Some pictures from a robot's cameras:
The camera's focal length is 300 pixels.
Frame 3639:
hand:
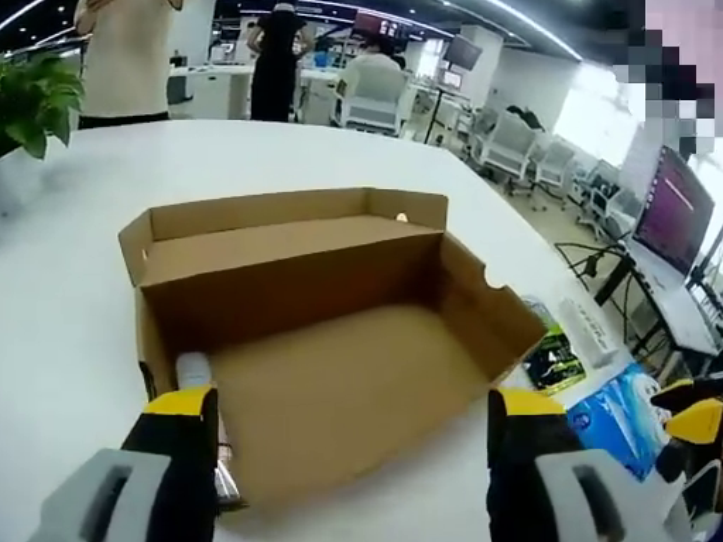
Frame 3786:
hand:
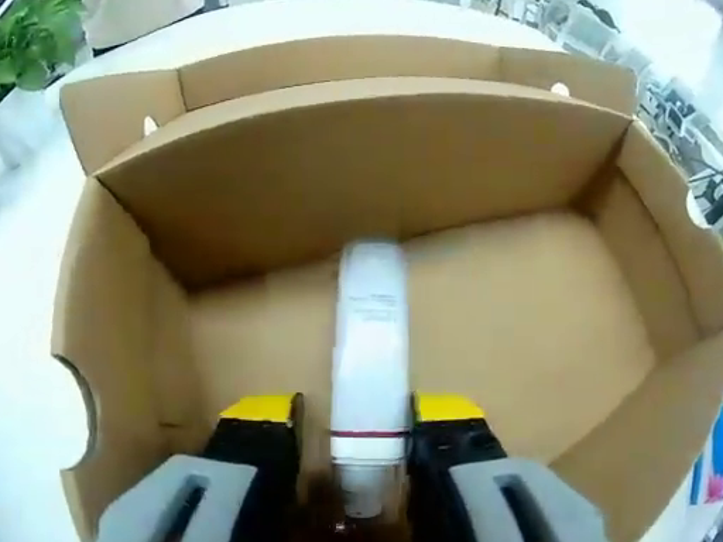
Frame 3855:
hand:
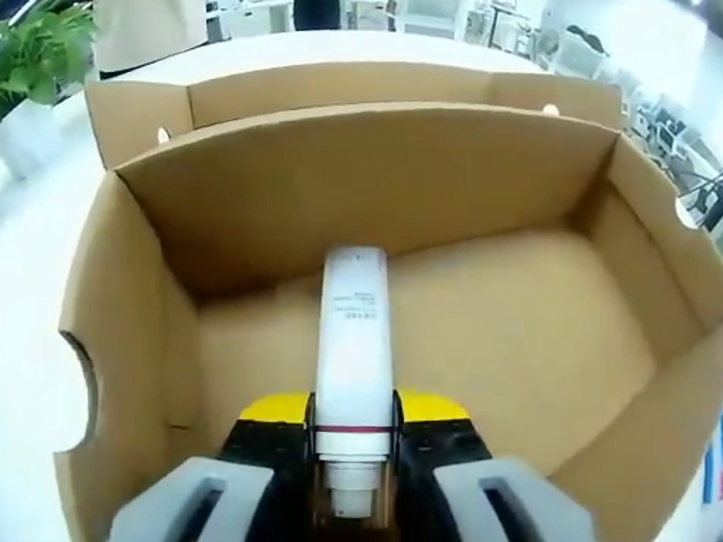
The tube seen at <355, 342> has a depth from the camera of 0.11 meters.
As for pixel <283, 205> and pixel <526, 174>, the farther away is pixel <526, 174>.
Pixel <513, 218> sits 0.17 meters from the camera.
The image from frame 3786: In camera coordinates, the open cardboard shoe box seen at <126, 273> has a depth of 0.08 meters.
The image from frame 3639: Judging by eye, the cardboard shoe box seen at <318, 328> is 0.28 meters from the camera.
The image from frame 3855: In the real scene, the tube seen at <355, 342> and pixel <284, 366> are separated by 0.04 meters, point to point.
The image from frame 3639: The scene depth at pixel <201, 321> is 0.21 meters.
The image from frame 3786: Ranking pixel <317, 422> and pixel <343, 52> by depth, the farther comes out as pixel <343, 52>.
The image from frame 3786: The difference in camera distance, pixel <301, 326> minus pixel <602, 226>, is -0.03 meters.
